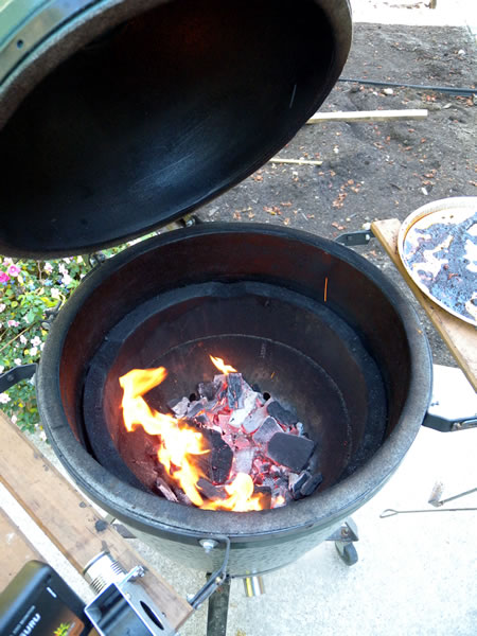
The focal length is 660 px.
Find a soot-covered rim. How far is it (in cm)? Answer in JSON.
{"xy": [231, 523], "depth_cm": 79.1}
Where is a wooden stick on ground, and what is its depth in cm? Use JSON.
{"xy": [368, 116], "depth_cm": 230.4}
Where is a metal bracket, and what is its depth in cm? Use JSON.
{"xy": [127, 610], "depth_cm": 69.2}
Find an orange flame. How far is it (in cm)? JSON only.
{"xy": [180, 442], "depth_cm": 111.4}
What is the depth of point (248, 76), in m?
0.898
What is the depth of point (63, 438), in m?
0.845
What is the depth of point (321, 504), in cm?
80.3
